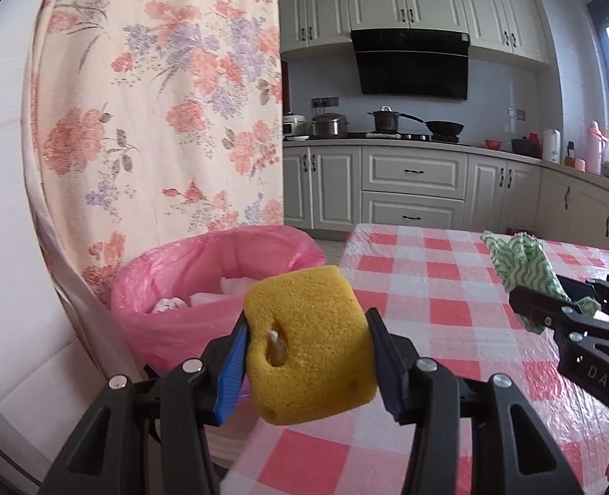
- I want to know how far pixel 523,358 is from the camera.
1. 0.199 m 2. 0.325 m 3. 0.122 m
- 1
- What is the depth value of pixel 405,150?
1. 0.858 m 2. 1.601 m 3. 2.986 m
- 2
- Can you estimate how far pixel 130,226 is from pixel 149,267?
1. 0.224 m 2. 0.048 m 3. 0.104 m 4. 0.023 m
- 3
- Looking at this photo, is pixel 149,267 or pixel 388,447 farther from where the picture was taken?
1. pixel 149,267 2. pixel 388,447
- 1
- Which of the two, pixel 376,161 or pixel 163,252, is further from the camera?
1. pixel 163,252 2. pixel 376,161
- 2
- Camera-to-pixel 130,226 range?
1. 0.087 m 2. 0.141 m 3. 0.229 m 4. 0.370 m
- 4
